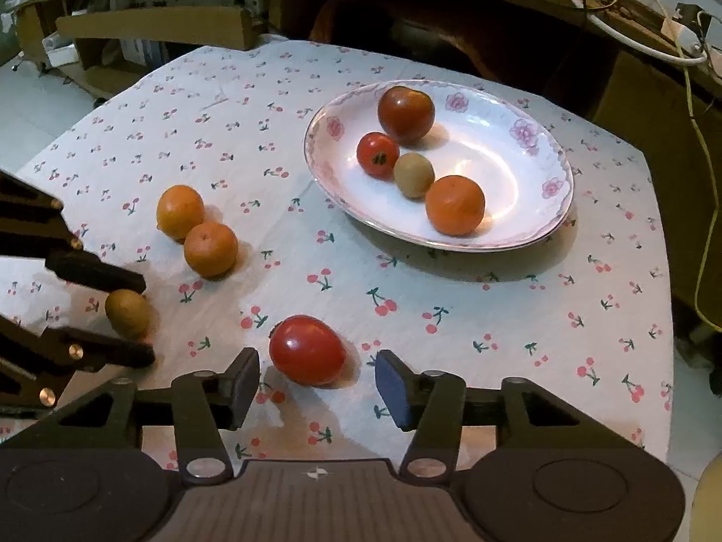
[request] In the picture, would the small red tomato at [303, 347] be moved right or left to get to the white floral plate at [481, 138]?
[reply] right
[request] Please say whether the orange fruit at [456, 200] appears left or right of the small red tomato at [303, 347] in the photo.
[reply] right
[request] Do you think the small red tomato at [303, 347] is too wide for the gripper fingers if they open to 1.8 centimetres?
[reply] yep
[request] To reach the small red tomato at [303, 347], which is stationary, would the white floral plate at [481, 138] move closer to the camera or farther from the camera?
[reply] closer
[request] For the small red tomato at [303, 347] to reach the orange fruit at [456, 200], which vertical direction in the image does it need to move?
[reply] up
